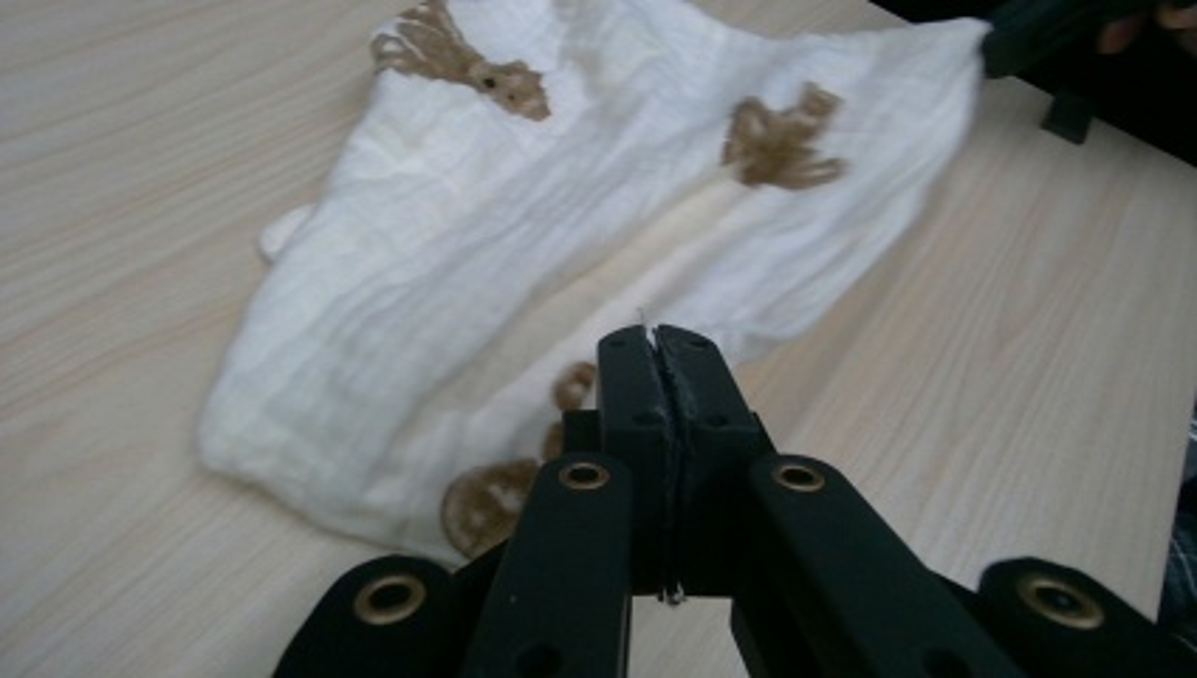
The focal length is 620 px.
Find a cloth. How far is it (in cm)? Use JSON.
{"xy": [512, 227], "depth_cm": 21.8}
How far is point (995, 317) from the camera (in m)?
0.23
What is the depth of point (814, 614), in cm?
5.6
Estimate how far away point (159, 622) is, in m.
0.14
